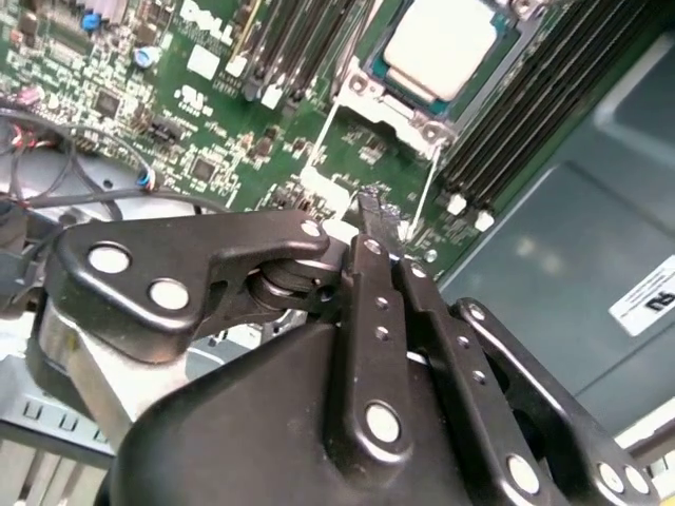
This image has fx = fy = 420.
Q1. Say which is nearer to the lens: the cpu near [438, 47] or pixel [479, 229]. Use a full sentence.
A1. The nearer to the camera, of the cpu near [438, 47] and pixel [479, 229], is the cpu near [438, 47].

Q2. Say which is nearer to the lens: pixel [462, 106] or pixel [645, 332]. Use a full sentence.
A2. The nearer to the camera, of pixel [462, 106] and pixel [645, 332], is pixel [645, 332].

Q3. Say which is nearer to the lens: pixel [512, 219] or pixel [135, 17]. Use a full sentence.
A3. The nearer to the camera, of pixel [512, 219] and pixel [135, 17], is pixel [135, 17].

Q4. Pixel [516, 47] — depth? Tell me briefly.
A4. Pixel [516, 47] sits 8.1 inches from the camera.

Q5. i need the depth for pixel [623, 95]
Tell me briefly.
A5. Pixel [623, 95] sits 8.4 inches from the camera.

